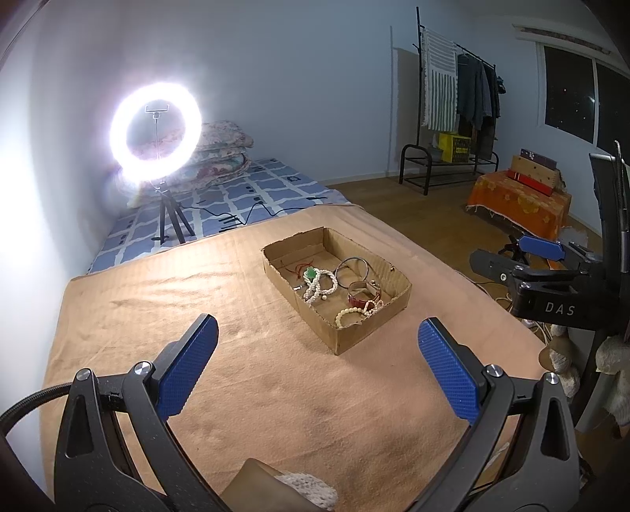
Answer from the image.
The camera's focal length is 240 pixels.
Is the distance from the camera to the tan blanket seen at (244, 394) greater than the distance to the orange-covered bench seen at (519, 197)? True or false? false
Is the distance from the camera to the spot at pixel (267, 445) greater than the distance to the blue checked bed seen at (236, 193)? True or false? false
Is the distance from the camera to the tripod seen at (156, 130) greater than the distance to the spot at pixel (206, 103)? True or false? false
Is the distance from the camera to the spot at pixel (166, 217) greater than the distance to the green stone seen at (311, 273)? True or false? true
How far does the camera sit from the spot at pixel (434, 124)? approx. 66.5 inches
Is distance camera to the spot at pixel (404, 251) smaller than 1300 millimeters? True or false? true
